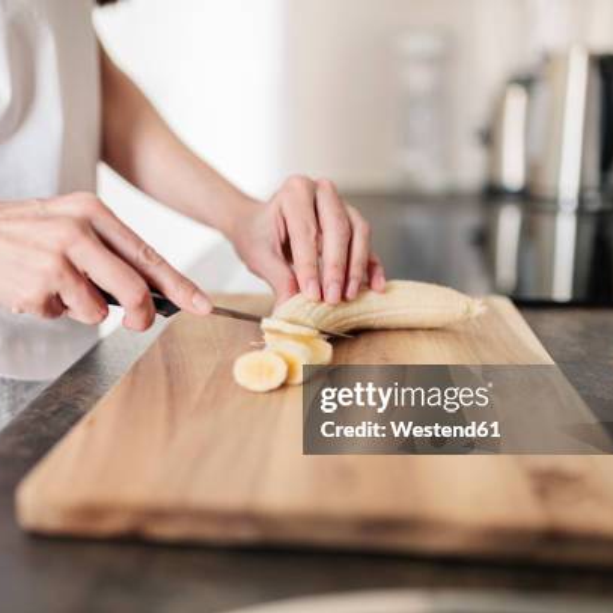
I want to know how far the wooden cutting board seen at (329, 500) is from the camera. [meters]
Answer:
The wooden cutting board seen at (329, 500) sits about 0.750 m away.
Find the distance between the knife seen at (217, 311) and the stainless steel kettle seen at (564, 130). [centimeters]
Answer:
Around 99.4 cm, point to point.
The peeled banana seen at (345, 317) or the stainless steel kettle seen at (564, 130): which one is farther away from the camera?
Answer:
The farther one is the stainless steel kettle.
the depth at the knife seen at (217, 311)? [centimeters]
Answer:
Looks like 100.7 cm.
